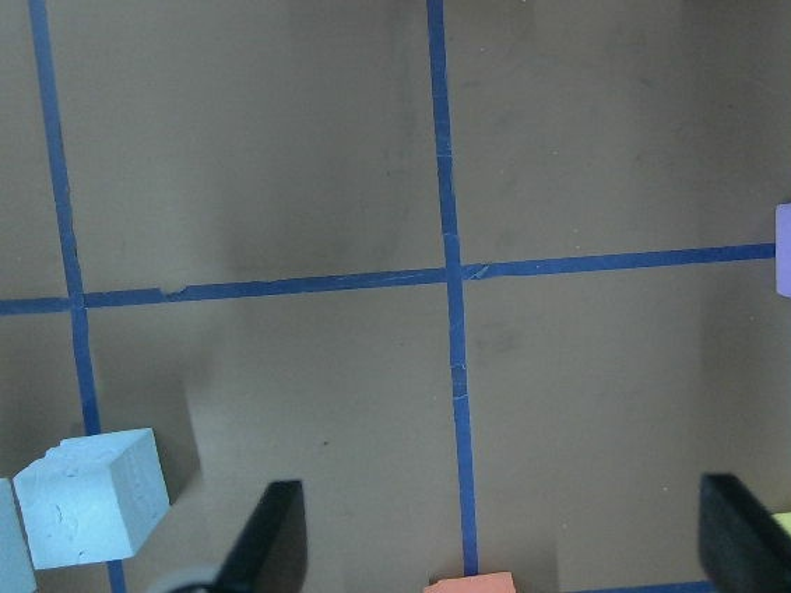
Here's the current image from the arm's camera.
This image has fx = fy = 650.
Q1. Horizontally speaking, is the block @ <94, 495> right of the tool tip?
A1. No.

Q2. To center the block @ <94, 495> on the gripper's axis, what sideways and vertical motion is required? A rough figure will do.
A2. Left 0.22 m, down 0.10 m.

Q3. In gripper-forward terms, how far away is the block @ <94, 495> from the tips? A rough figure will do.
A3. About 0.20 m.

